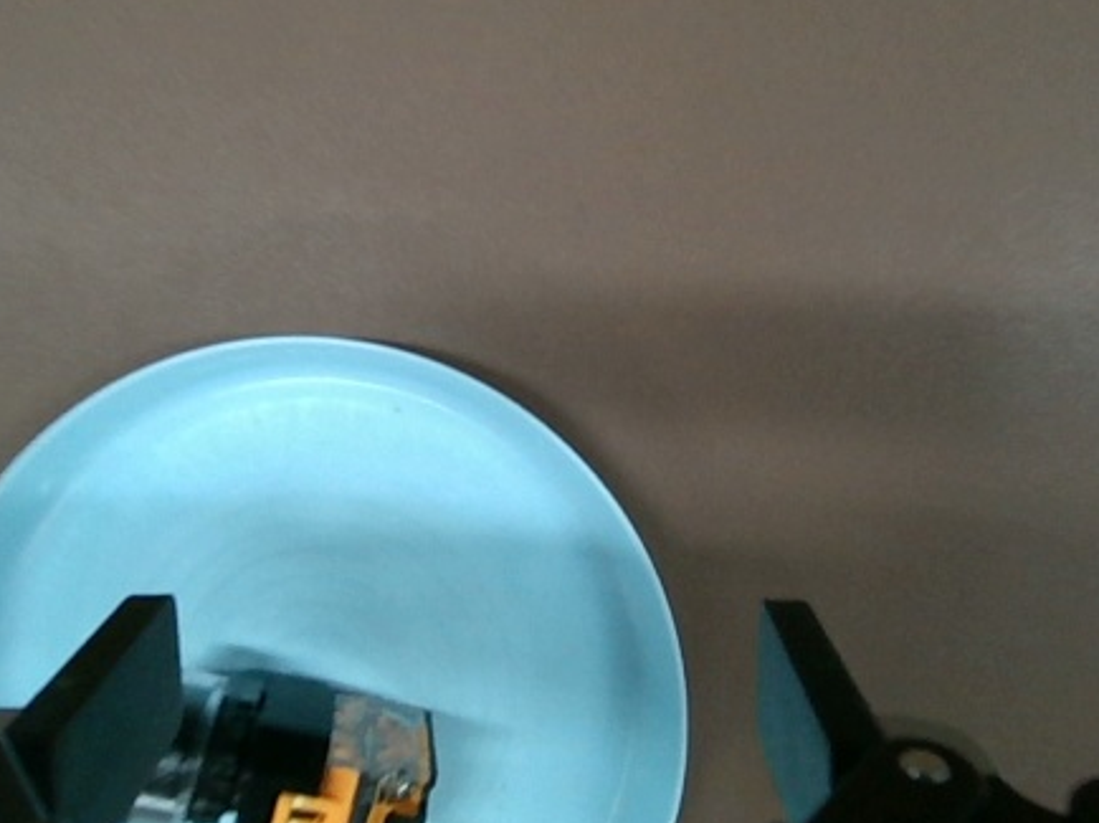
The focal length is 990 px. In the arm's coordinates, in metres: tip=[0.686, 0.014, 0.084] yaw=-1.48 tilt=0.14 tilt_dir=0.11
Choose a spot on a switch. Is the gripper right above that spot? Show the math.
Switch: at (312, 778)
Where the gripper would land: (491, 545)
Gap right in the picture ≈ -0.039 m
Gap up in the picture ≈ -0.045 m
Picture right, in the arm's axes = (cos(yaw), sin(yaw)) = (cos(-1.48), sin(-1.48)) = (0.091, -0.996)
Picture up, in the arm's axes = (-sin(yaw), cos(yaw)) = (0.996, 0.091)
Move = gap right × picture right + gap up × picture up = -0.039 × (0.091, -0.996) + (-0.045) × (0.996, 0.091) = (-0.048, 0.035) m
New position = tip + move = (0.686, 0.014) + (-0.048, 0.035) = (0.638, 0.049) m
Length of the move = √((-0.048)² + 0.035²) = 0.059 m
Lined up (within 0.02 m)? 0.059 ≥ 0.02, so no
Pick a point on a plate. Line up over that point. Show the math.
Plate: at (398, 472)
Where the gripper would land: (491, 545)
Gap right in the picture ≈ -0.022 m
Gap up in the picture ≈ 0.019 m
Picture right, in the arm's axes = (cos(yaw), sin(yaw)) = (cos(-1.48), sin(-1.48)) = (0.091, -0.996)
Picture up, in the arm's axes = (-sin(yaw), cos(yaw)) = (0.996, 0.091)
Move = gap right × picture right + gap up × picture up = -0.022 × (0.091, -0.996) + 0.019 × (0.996, 0.091) = (0.017, 0.024) m
New position = tip + move = (0.686, 0.014) + (0.017, 0.024) = (0.703, 0.038) m
Length of the move = √(0.017² + 0.024²) = 0.029 m
Lined up to begin with (within 0.02 m)? 0.029 ≥ 0.02, so no
